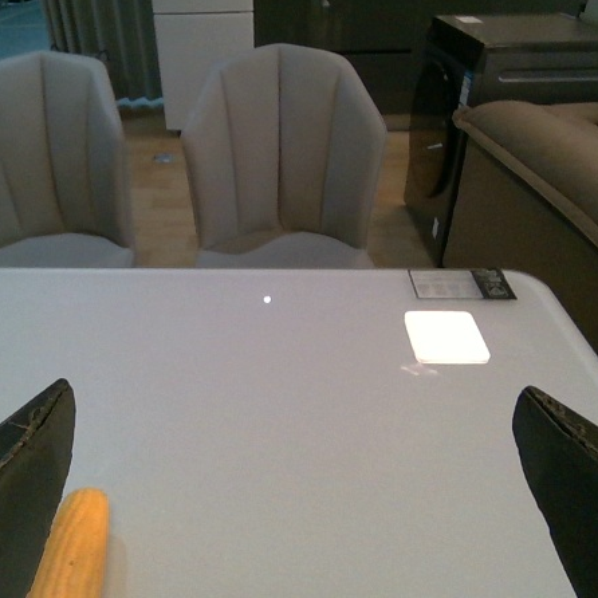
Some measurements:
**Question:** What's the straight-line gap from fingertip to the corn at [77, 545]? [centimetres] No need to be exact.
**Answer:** Approx. 37 centimetres.

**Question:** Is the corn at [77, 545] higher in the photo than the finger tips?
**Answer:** No.

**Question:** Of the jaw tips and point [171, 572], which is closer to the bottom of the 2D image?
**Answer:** Point [171, 572].

